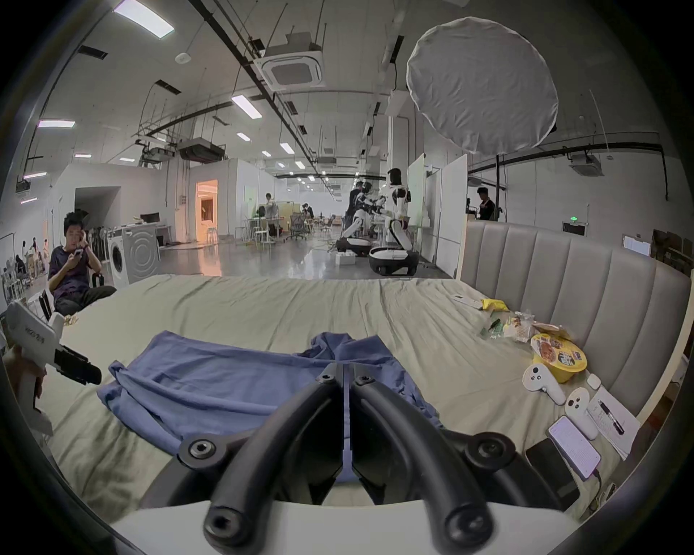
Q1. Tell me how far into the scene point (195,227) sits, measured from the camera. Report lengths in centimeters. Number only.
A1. 587.3

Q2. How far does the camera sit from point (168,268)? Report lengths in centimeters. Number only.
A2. 312.0

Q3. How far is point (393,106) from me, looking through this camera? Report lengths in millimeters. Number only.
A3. 3459

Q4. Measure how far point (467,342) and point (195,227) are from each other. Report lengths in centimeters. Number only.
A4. 812.7

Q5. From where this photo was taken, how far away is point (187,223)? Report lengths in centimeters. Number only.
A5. 580.9

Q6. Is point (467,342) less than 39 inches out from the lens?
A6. Yes

